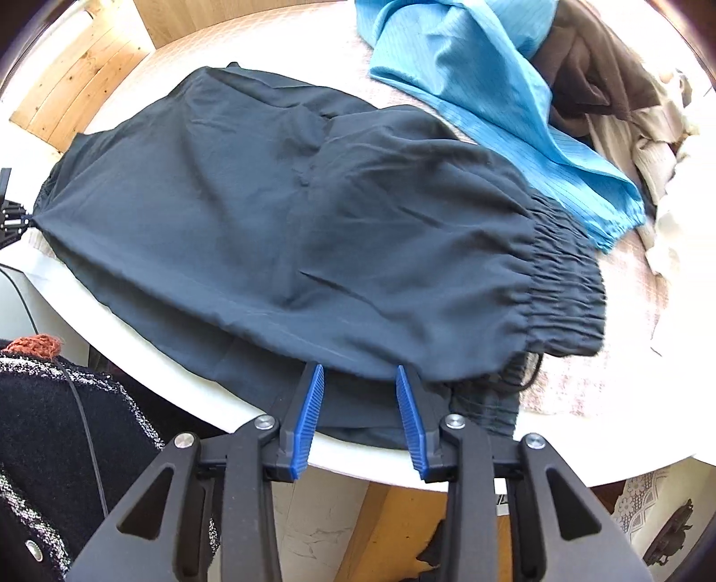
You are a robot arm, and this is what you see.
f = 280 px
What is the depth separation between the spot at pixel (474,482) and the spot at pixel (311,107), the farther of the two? About 16.3 cm
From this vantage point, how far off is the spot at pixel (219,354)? About 18.2 cm
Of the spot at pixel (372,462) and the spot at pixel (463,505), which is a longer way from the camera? The spot at pixel (372,462)
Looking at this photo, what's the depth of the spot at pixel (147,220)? About 19.1 cm
